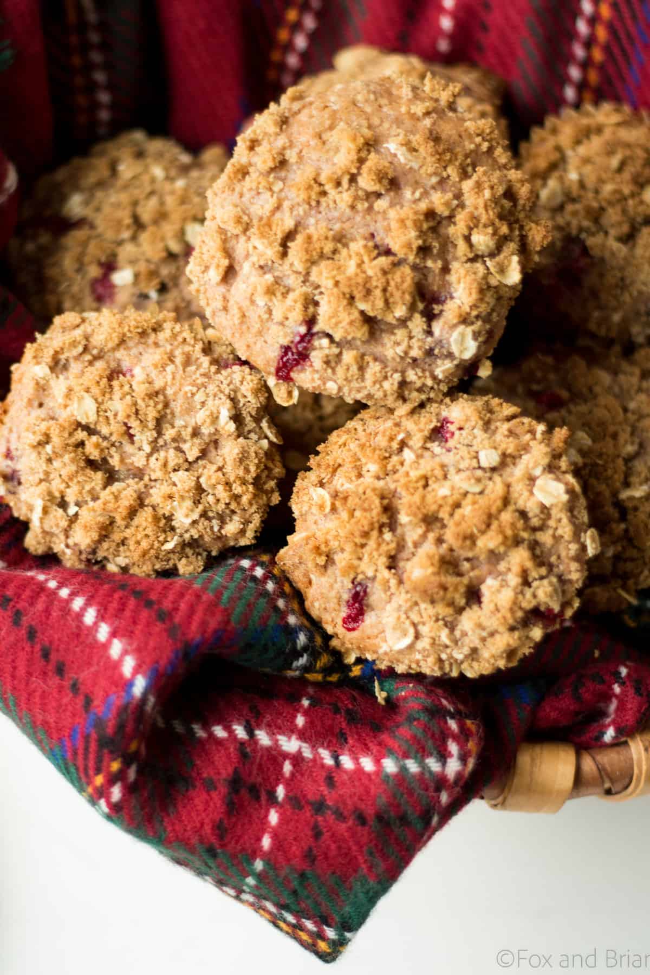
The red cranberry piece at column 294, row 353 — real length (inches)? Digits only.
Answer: 0.6
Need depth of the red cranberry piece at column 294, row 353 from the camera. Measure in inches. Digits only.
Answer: 11.4
